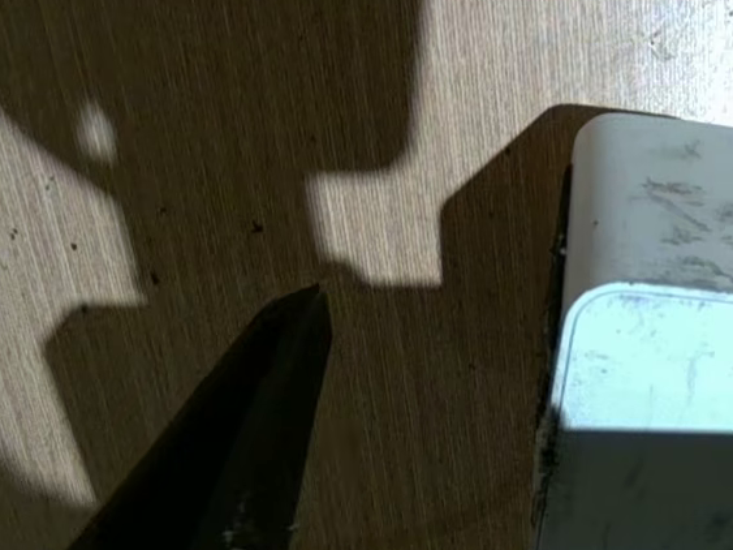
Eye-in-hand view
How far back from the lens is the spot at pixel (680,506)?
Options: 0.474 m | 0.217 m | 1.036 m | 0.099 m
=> 0.099 m
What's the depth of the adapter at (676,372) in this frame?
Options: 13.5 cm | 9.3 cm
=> 9.3 cm
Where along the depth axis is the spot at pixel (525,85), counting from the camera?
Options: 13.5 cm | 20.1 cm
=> 13.5 cm
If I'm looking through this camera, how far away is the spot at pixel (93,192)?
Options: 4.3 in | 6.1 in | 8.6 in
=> 6.1 in
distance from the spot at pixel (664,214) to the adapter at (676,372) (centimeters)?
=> 2.1 cm.
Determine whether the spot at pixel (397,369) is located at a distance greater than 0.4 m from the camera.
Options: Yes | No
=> No
